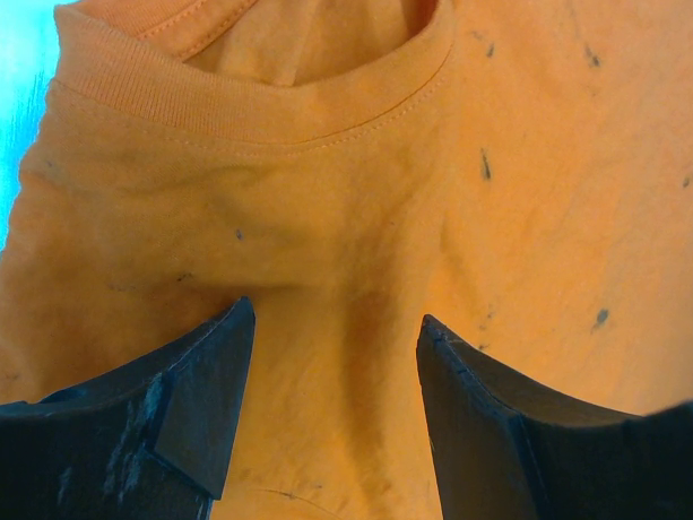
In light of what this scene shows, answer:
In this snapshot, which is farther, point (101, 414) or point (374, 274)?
point (374, 274)

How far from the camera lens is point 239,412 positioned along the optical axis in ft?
0.479

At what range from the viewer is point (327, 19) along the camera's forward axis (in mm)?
146

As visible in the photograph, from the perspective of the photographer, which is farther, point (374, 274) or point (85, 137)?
point (374, 274)

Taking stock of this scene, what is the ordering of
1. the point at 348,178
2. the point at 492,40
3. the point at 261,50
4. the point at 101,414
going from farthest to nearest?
the point at 492,40, the point at 348,178, the point at 261,50, the point at 101,414

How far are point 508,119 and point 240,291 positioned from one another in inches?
5.52

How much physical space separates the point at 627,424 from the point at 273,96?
124 mm

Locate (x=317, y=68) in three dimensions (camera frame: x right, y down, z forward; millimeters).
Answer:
(-10, -63, 147)

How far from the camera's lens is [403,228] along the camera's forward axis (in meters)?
0.168

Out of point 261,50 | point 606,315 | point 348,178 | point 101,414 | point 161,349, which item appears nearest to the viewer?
point 101,414

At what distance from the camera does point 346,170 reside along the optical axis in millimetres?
156

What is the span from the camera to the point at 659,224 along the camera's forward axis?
0.966 feet

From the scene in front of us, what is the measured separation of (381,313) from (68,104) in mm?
122

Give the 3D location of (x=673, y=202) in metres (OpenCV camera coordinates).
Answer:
(0.222, -0.039, 0.298)

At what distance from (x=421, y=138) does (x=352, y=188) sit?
32 millimetres

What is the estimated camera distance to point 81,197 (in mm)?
118

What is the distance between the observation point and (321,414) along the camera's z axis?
179mm

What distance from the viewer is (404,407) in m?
0.193

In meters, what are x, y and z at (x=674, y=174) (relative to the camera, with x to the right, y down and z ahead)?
(0.216, -0.056, 0.289)

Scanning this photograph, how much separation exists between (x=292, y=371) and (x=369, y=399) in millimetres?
38

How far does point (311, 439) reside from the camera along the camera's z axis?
0.178m

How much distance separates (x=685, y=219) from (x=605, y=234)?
101 millimetres

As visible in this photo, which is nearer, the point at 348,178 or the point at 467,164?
the point at 348,178
